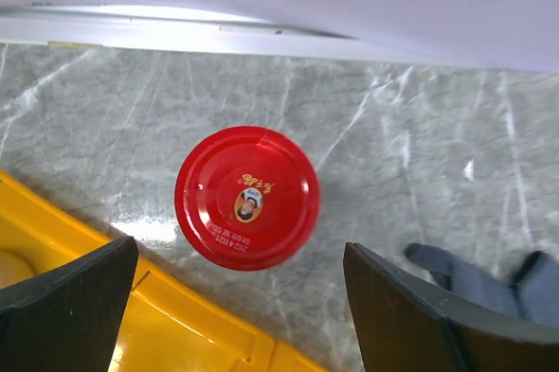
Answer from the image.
Give the distance from the end effector fingertips to the red-lidded jar at 247,198.
Options: 4.8 cm | 2.5 cm
2.5 cm
